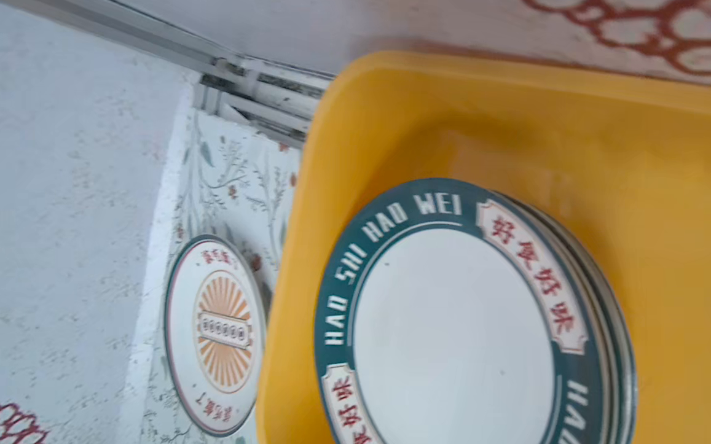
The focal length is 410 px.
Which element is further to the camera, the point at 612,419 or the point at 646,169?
the point at 646,169

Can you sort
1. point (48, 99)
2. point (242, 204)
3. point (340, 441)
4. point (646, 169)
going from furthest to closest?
point (48, 99) > point (242, 204) > point (340, 441) > point (646, 169)

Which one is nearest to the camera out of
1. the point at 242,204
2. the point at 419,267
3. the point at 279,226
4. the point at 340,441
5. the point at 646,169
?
the point at 646,169

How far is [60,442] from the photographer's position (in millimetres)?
575

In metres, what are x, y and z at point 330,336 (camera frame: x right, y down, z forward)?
(-0.013, 0.067, 0.261)

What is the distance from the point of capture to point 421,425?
218 millimetres

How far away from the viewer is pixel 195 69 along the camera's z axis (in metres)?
0.532

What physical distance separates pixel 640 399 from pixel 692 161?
4.24 inches

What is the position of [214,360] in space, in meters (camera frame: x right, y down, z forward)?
(-0.136, 0.133, 0.449)

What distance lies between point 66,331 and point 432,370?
19.33 inches

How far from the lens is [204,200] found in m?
0.481

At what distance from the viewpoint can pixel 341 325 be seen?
0.258m

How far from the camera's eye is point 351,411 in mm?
250

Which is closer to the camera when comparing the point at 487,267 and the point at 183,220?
the point at 487,267

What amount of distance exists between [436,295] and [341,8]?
136 millimetres

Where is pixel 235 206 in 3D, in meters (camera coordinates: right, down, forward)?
(-0.111, -0.012, 0.441)

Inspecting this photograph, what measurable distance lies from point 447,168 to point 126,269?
1.506ft

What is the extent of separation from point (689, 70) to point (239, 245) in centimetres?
39.0

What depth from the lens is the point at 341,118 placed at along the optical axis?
23.7 cm

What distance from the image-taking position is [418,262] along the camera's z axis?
22.1 centimetres

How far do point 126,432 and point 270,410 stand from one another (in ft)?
1.497

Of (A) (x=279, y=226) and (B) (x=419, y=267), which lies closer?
(B) (x=419, y=267)

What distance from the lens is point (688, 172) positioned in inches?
6.16
